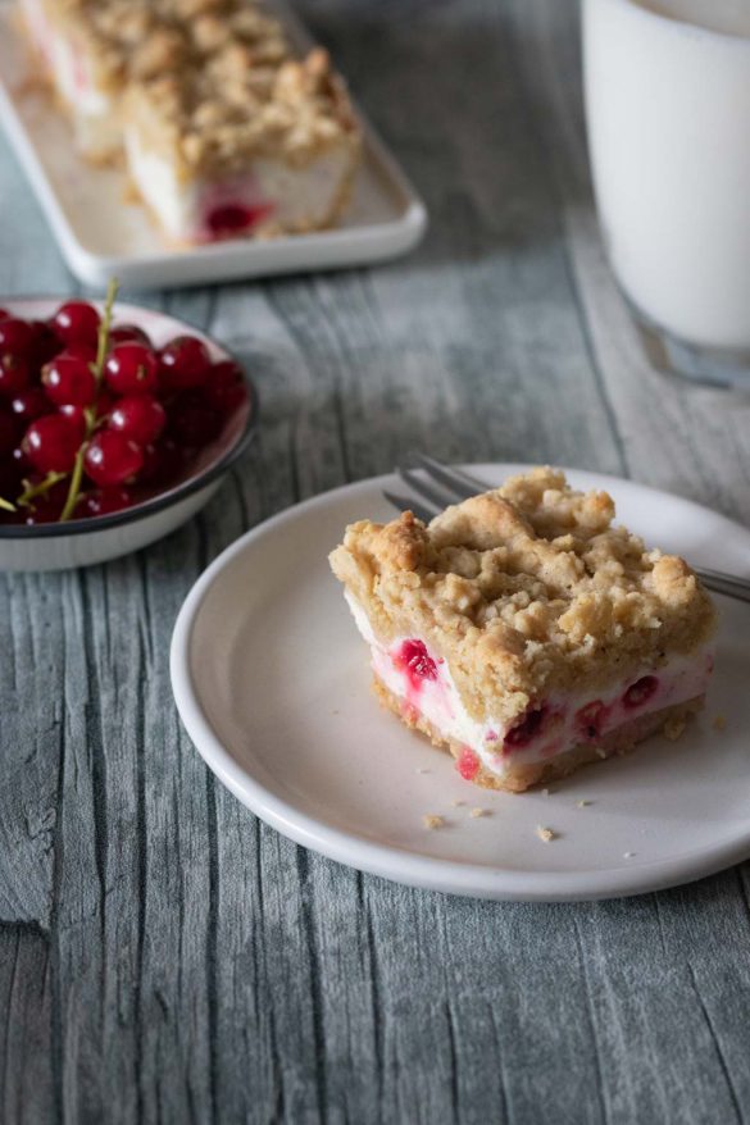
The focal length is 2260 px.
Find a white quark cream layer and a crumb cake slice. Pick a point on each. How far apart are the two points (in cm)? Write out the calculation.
White quark cream layer: pixel (541, 722), depth ≈ 48.4 cm
Crumb cake slice: pixel (527, 631), depth ≈ 48.3 cm
Gap across the image ≈ 2.0 cm
Depth gap = 48.4 − 48.3 = 0.1 cm
Straight-line distance = √(gap across the image² + depth gap²) = √(2.0² + 0.1²) = 2.0 cm
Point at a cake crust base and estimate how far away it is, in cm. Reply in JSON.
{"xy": [560, 760], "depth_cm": 49.4}
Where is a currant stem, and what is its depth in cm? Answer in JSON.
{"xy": [91, 413], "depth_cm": 55.2}
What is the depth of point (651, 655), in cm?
49.4
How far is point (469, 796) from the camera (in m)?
0.49
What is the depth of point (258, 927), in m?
0.48
